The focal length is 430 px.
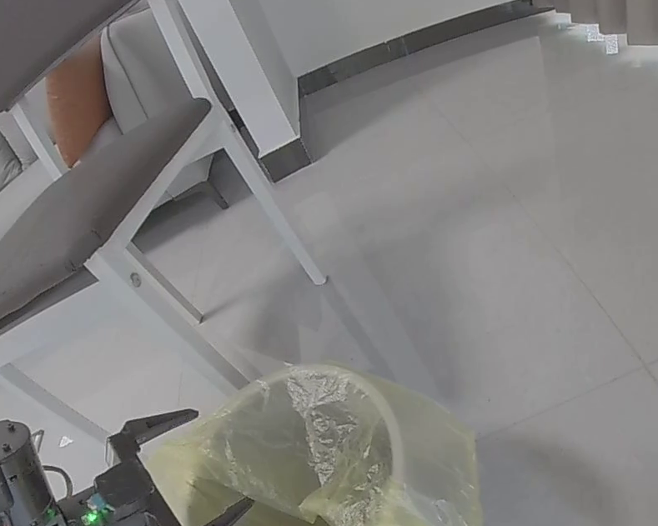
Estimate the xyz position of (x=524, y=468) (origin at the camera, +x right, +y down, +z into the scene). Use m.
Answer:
(0.238, 0.257, 0.462)

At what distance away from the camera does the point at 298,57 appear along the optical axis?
1.874m

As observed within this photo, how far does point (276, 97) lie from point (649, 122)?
101.0 centimetres

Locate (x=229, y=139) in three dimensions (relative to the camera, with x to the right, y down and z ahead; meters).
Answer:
(-0.164, -0.199, 0.720)

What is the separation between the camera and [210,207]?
1.509m

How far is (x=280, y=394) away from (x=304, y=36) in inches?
69.57

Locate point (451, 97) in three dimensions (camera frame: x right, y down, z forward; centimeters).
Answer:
(37.8, -55.8, 137.1)

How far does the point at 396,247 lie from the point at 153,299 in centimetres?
55.0

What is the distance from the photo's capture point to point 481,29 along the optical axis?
1.808m

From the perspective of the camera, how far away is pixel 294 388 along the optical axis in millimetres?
418

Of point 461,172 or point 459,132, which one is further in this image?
point 459,132

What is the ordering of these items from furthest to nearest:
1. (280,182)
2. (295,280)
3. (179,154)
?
(280,182) → (295,280) → (179,154)

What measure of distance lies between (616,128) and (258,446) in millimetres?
1036

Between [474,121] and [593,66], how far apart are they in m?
0.487

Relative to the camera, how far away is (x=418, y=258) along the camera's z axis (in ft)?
2.783

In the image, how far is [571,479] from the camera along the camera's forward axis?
0.419 m

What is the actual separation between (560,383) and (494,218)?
406mm

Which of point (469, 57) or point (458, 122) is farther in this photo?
point (469, 57)

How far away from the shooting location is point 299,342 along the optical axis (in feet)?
2.726

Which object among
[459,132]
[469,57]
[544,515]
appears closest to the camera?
[544,515]

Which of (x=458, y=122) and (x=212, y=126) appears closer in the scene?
(x=212, y=126)

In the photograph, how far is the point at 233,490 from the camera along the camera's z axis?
1.351 ft

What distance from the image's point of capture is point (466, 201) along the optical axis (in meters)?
0.914
